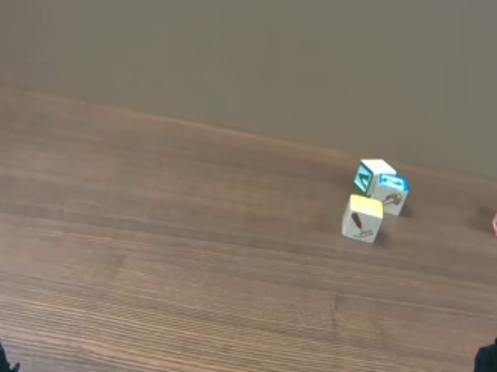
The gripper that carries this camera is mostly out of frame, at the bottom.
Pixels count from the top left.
[request] Does the TCP fall short of the cream cube @ (363,211) after 7.3 inches along its heading?
[reply] Yep
[request] does the tool need to go right to center on the cream cube @ (363,211)
[reply] Yep
